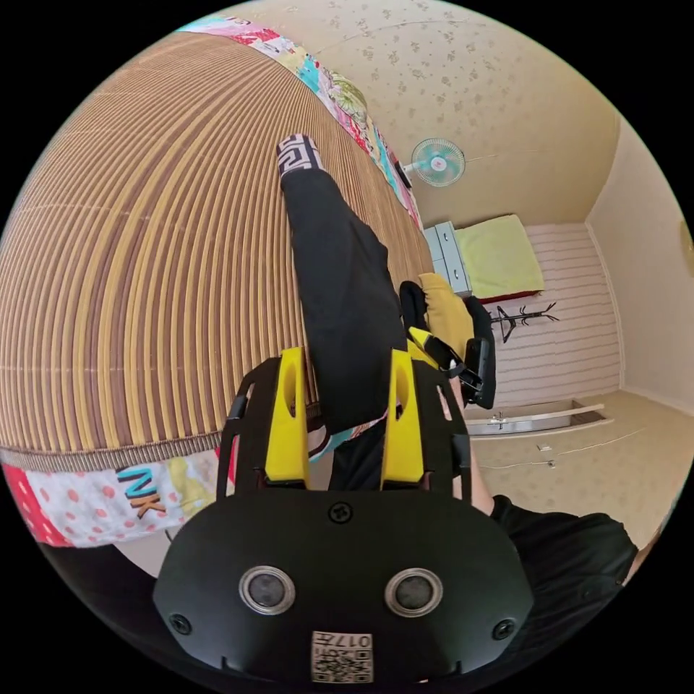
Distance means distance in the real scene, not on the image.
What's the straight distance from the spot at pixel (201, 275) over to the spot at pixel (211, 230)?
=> Around 4.8 centimeters, point to point.
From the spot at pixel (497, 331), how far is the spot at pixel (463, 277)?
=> Around 82.0 centimeters, point to point.
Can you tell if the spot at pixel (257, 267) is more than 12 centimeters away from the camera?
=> yes
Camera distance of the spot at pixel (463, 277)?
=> The camera is 203.8 centimeters from the spot at pixel (463, 277).
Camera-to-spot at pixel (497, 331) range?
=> Roughly 217.0 centimeters.
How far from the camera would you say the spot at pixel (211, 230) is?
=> I'd say 13.8 centimeters.
